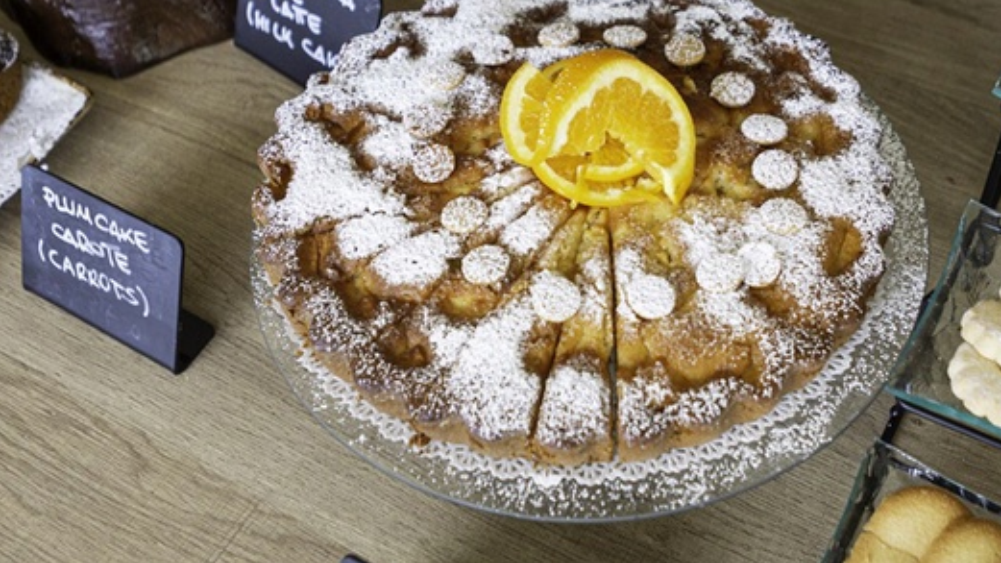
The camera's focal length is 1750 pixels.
Measured from the camera, the cake slice located at column 579, row 354 is 0.769 metres away.
Measured from the camera, the orange slice garnish located at column 600, row 129 is 0.791 metres away.
Measured from the camera, pixel column 708, row 233 is 0.801 metres away.
